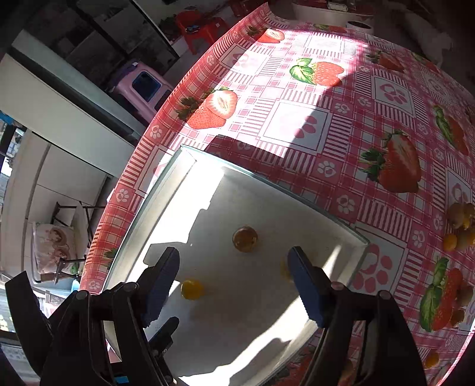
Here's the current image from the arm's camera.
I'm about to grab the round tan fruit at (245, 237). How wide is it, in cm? 2.1 cm
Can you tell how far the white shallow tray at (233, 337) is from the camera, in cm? 14.6 cm
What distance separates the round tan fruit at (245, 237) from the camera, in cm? 16.1 cm
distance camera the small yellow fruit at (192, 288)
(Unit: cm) 15.8 cm
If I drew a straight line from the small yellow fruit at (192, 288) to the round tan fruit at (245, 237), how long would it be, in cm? 7.1 cm
